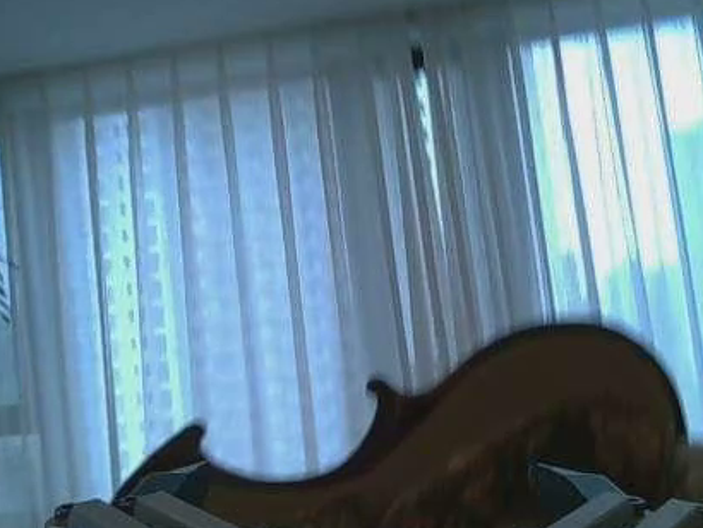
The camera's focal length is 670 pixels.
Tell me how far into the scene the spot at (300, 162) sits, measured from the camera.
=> 2.63 m
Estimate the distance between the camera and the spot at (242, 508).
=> 1.78 m
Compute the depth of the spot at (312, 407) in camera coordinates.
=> 2.47 m
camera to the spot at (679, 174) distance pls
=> 2.48 m
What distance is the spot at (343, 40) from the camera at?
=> 2.69 m
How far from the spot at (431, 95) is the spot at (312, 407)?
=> 1.27 m
